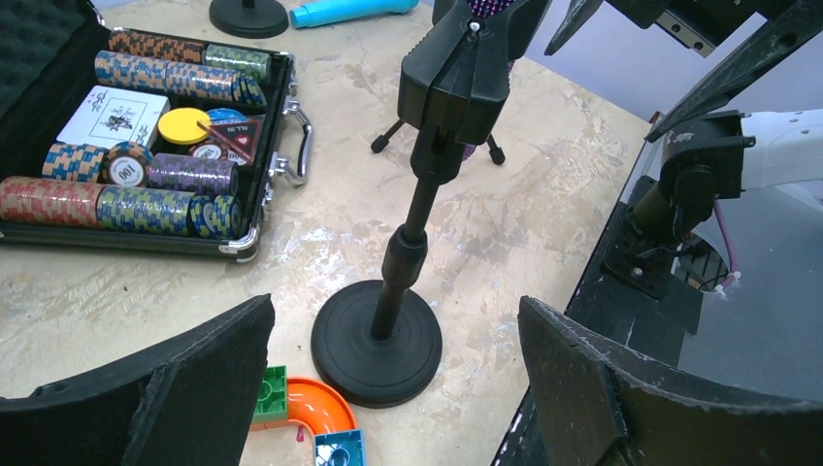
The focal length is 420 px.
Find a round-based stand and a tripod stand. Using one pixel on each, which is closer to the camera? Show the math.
Round-based stand: at (378, 371), depth: about 32.6 cm
Tripod stand: at (378, 145), depth: about 49.2 cm
Comparison: 32.6 < 49.2
Closer to the camera: round-based stand
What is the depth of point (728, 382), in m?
0.397
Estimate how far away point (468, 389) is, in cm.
34.8
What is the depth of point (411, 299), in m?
0.372
